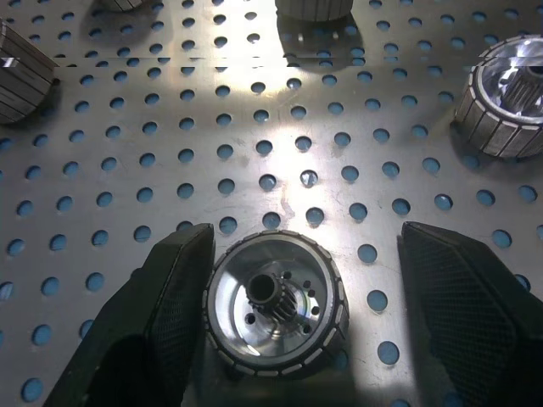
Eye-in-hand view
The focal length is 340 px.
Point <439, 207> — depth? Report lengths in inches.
4.5 inches

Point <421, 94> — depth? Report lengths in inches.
5.4 inches

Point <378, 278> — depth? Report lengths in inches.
4.1 inches

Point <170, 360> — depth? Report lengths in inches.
2.7 inches

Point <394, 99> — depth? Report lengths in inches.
5.4 inches

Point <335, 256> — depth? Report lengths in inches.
4.3 inches

